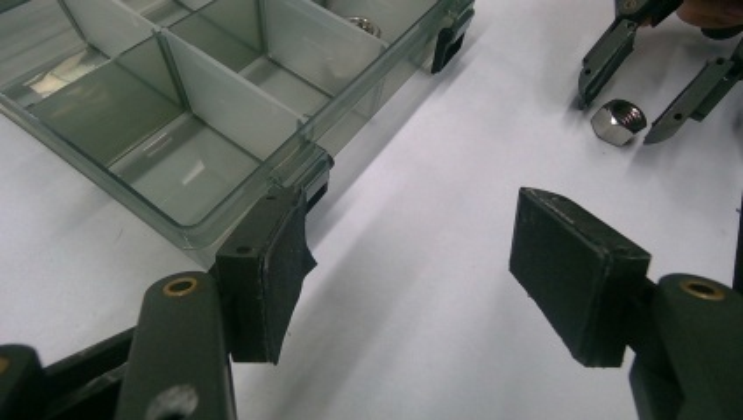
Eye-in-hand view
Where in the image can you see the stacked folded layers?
Not in this picture
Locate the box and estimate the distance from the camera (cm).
(254,186), 10.8 cm
